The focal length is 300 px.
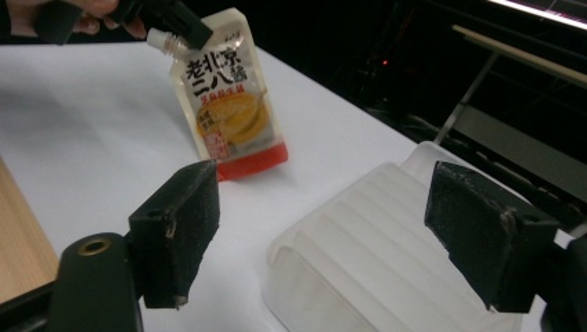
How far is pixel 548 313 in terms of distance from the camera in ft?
0.216

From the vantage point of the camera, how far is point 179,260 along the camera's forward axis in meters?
0.070

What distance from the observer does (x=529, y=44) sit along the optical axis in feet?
3.075

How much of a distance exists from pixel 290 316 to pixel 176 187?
0.536 ft

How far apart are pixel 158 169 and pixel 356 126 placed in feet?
1.078

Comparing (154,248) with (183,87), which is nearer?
(154,248)

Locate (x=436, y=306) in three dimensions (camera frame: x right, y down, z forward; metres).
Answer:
(0.107, 0.104, 0.221)

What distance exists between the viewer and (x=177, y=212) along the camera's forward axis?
0.070 m

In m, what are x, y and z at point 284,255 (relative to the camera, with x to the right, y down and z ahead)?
(-0.005, 0.054, 0.180)

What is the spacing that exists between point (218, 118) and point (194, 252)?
0.243 m

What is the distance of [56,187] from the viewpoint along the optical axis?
270 mm

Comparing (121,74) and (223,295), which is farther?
(121,74)

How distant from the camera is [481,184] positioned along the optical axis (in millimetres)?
83

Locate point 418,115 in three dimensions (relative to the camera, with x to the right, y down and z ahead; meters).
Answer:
(0.813, -0.324, 1.939)

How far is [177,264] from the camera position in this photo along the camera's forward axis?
0.070 m

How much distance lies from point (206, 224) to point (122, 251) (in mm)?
28

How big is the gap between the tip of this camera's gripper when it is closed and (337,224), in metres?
0.157

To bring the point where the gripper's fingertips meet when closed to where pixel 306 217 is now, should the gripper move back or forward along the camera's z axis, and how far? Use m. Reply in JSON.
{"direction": "forward", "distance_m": 0.137}

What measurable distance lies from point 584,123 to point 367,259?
72.06 inches

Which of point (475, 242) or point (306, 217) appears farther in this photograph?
point (306, 217)

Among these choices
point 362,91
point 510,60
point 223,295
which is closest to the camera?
point 223,295

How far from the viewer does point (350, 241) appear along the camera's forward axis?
0.252m

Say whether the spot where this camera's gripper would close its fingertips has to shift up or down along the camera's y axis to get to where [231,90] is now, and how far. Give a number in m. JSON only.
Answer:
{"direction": "up", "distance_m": 0.081}

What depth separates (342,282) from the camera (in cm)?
22.7

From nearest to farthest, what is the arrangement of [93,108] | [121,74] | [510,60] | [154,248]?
[154,248] < [93,108] < [121,74] < [510,60]

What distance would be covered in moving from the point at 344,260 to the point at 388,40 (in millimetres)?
1955

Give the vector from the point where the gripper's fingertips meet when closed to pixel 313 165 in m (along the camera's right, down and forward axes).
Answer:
(0.018, -0.007, 0.285)
